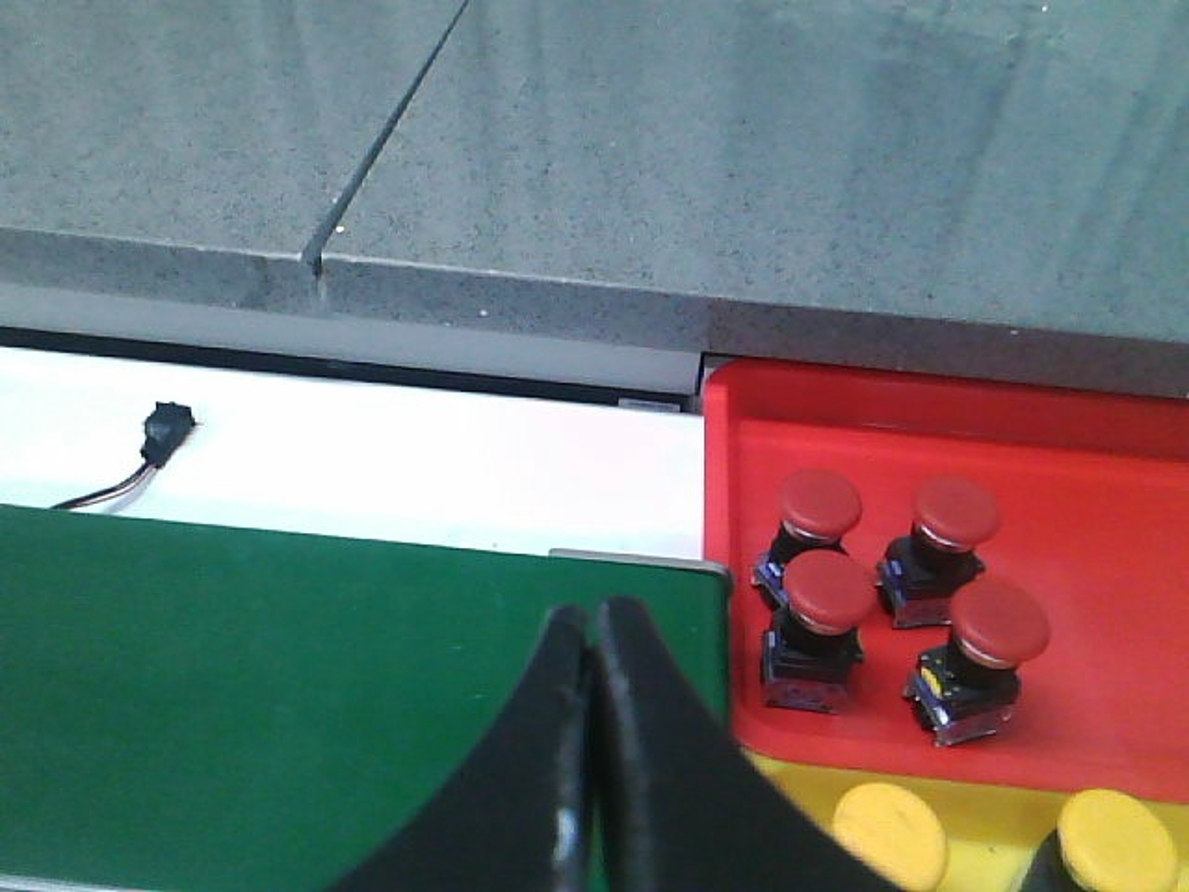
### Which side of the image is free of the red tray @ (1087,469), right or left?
left

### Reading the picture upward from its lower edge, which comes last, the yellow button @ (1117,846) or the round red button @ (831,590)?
the round red button

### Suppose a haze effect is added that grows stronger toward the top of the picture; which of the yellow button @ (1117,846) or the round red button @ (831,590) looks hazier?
the round red button

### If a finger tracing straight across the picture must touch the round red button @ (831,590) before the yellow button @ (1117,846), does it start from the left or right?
left

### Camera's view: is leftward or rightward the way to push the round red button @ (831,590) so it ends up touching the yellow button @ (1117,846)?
rightward

